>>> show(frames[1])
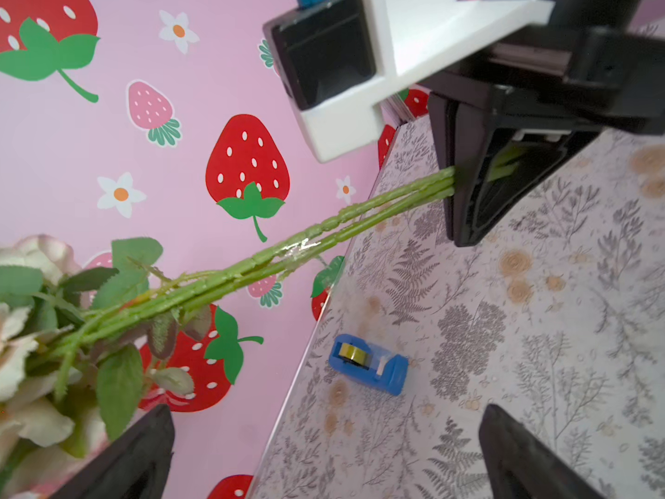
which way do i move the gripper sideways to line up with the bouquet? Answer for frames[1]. Left.
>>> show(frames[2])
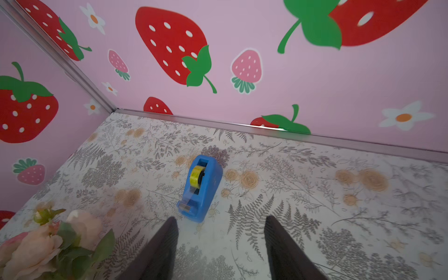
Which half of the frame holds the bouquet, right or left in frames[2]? Left.
